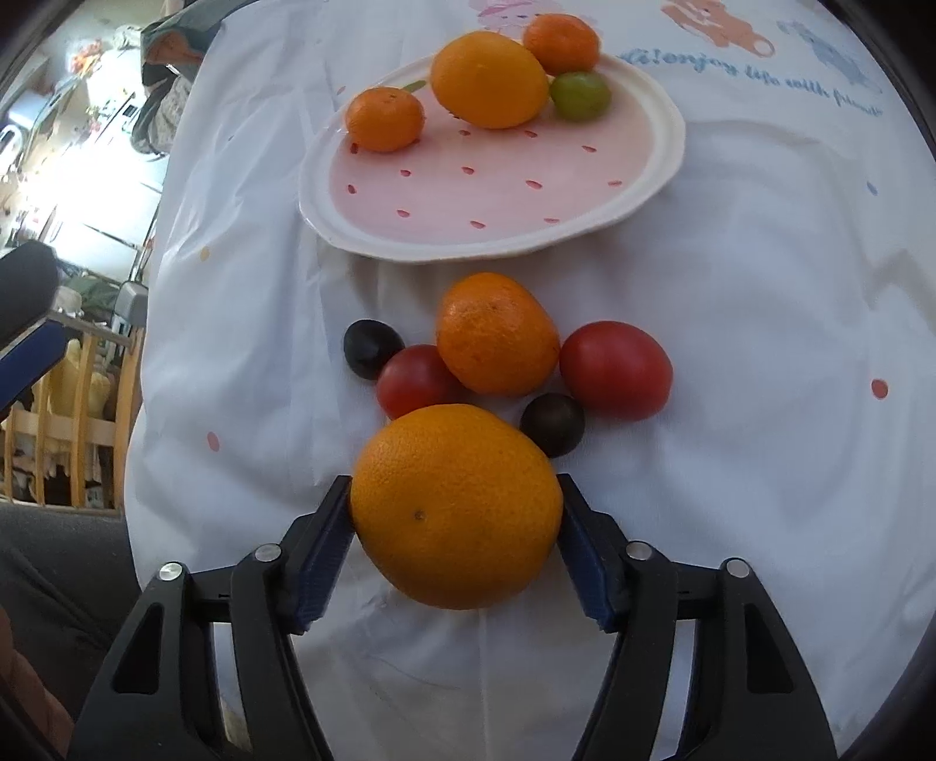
Prompt: After mirroring the image top-to-bottom, which would appear higher, the large orange near (456, 503) or the big orange near (495, 336)?
Response: The large orange.

Prompt: Going from the top of the image toward the bottom, which do you get to later: the big orange near (495, 336) or the large orange near (456, 503)?
Response: The large orange.

